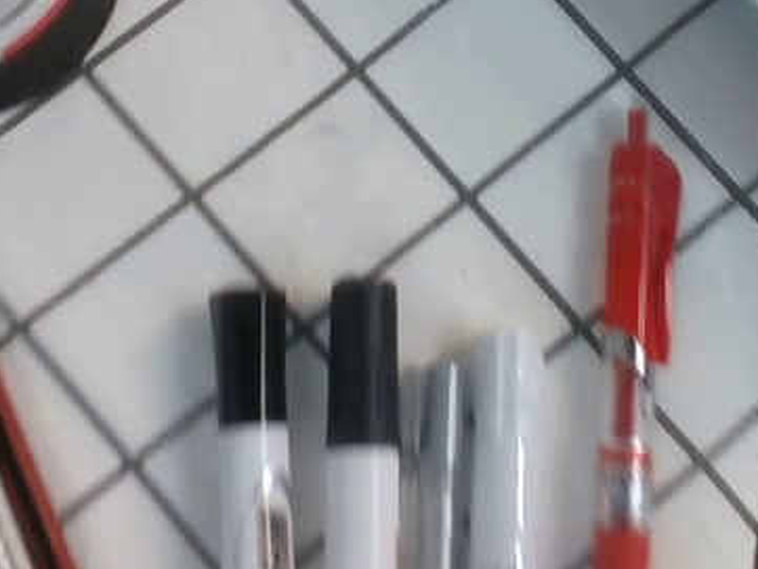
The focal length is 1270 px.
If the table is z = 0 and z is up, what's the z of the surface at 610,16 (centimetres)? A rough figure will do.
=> 0 cm
